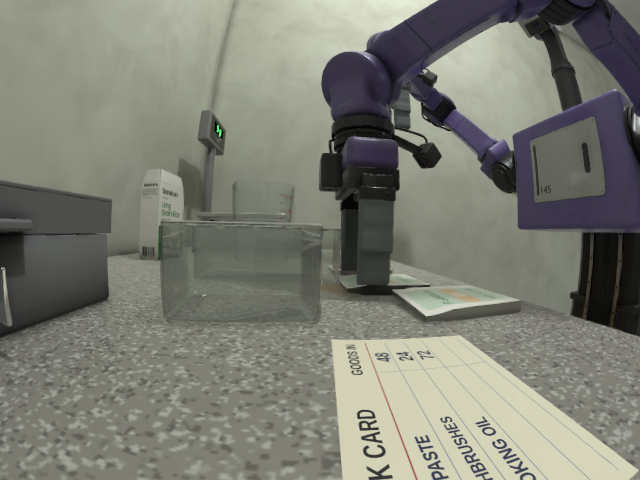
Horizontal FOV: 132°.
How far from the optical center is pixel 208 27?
2.676ft

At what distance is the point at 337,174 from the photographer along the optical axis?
10.67 inches

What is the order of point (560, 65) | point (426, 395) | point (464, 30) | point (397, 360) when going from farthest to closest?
point (560, 65), point (464, 30), point (397, 360), point (426, 395)

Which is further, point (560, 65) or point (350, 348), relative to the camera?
point (560, 65)

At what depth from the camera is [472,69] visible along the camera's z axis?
3.588 ft

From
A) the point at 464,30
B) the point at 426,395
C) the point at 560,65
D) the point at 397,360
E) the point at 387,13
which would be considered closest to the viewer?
the point at 426,395

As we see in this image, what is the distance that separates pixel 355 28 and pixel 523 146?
1002 mm

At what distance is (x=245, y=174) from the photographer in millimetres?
1043

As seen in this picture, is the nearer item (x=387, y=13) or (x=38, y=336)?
(x=38, y=336)

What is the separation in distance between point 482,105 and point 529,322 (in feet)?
4.458

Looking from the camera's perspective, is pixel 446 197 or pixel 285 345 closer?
pixel 285 345

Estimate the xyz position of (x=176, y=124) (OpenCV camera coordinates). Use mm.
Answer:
(-449, -361, 741)

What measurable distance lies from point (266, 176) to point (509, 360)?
1037 mm

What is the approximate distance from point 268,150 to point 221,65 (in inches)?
19.23

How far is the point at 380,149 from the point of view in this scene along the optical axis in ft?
0.791

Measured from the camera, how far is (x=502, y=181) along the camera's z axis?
2.064 feet

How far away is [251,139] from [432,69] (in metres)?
0.908

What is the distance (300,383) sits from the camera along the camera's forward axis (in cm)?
9.7

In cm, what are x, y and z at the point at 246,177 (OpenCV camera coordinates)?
(-28.7, -24.4, 104.4)

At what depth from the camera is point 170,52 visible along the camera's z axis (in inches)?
23.67

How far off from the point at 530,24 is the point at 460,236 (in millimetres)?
885

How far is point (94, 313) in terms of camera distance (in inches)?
5.54

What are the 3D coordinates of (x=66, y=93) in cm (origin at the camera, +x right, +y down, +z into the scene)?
(-42.4, -24.5, 28.1)
